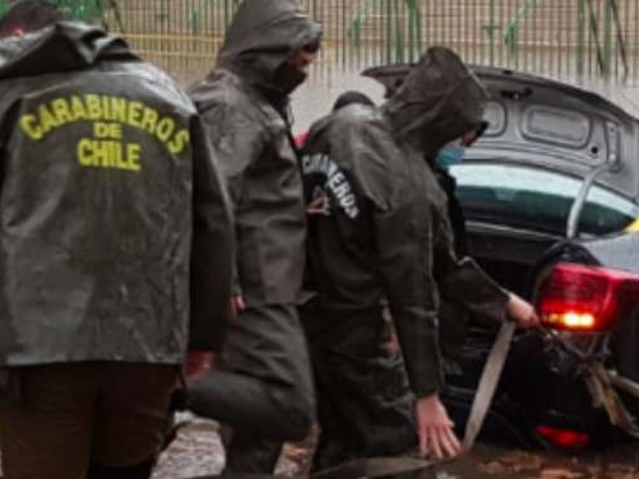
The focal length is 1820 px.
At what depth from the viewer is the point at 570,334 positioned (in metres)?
6.74

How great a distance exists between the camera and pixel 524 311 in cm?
608

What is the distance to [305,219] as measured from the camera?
5340 millimetres

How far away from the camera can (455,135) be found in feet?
18.5

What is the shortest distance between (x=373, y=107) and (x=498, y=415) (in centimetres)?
193

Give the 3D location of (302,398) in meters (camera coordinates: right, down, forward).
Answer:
(-0.05, 0.45, 5.19)

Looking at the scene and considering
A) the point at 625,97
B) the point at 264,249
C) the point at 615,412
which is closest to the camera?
the point at 264,249

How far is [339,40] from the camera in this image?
27.7 metres

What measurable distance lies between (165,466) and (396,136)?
2.34 m

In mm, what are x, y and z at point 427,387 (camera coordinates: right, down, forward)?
(330, 450, 5534)

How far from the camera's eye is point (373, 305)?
5.66m

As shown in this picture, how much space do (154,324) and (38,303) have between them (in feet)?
0.85

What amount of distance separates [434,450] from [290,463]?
1797 millimetres

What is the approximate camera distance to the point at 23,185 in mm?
3892

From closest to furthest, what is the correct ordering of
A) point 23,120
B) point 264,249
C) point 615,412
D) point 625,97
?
1. point 23,120
2. point 264,249
3. point 615,412
4. point 625,97

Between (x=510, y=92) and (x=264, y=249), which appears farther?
(x=510, y=92)

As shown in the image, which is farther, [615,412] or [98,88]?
[615,412]

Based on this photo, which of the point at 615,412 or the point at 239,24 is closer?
the point at 239,24

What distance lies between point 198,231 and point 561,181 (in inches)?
131

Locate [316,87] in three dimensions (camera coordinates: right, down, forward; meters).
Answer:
(-0.03, -2.01, 23.90)

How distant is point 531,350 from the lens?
6902 mm

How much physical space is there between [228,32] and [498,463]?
2555 mm

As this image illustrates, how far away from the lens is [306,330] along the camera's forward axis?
5.71m
